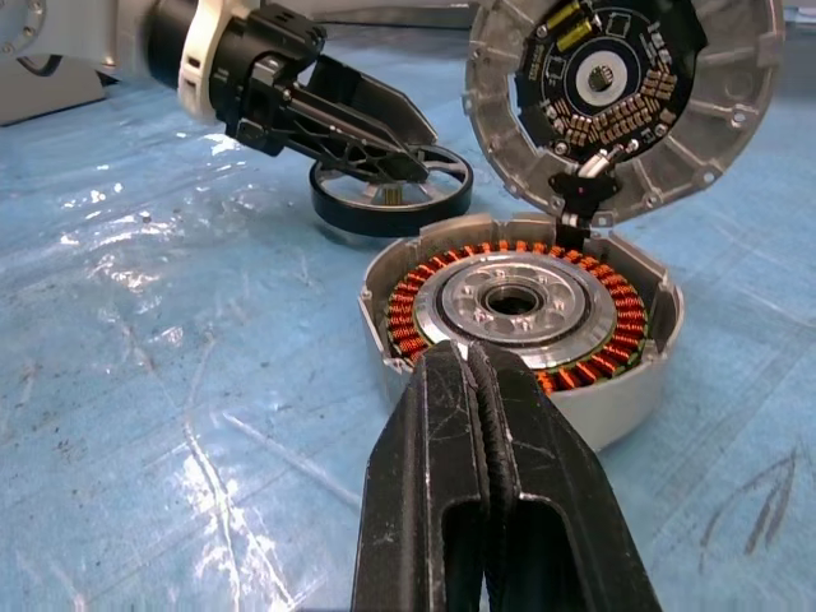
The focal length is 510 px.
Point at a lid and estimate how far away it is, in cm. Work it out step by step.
Pixel: (570, 79)
Opposite edges: (467, 113), (764, 113)
Size in the image = 764 - 467 = 297 px
True size ≈ 9.1 cm
Depth = focal length · true size / size in the image = 510 · 9.1 / 297 = 15.6 cm
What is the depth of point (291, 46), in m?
0.226
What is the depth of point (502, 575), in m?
0.065
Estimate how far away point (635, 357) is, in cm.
13.7
